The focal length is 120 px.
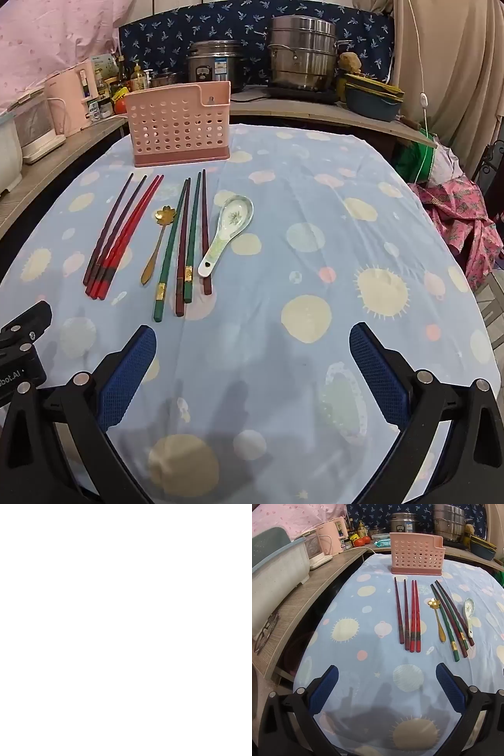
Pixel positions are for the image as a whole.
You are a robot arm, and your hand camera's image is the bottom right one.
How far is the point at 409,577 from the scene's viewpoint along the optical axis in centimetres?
35.0

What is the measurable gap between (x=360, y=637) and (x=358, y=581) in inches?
9.04

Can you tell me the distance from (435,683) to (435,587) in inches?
10.61

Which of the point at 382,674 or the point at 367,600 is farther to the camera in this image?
the point at 367,600

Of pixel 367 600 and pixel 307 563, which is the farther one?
pixel 307 563

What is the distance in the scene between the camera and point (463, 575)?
0.353 metres

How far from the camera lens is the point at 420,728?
118mm

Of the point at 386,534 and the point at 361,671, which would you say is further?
the point at 386,534

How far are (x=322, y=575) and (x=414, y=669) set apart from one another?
430mm

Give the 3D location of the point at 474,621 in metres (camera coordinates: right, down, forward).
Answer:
(0.227, -0.021, 0.214)

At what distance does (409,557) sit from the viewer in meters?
0.324

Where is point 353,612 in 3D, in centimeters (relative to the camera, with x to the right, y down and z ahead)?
(-6.0, -4.2, 28.1)

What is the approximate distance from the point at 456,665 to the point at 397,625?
5.46 inches

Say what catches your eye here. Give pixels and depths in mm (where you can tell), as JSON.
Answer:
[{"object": "white tub", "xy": [270, 581]}, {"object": "gold flower spoon", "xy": [438, 620], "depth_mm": 232}, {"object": "wooden counter", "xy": [312, 585], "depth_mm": 337}, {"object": "white ceramic spoon", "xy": [470, 614], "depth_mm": 225}, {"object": "light blue patterned cloth", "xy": [366, 612], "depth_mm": 272}, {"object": "pink kettle", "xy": [332, 537], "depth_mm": 503}]

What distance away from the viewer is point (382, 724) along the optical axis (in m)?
0.132

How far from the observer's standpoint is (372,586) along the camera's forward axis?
33.8 cm

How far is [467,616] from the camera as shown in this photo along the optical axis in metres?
0.222

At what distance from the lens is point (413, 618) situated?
0.239m
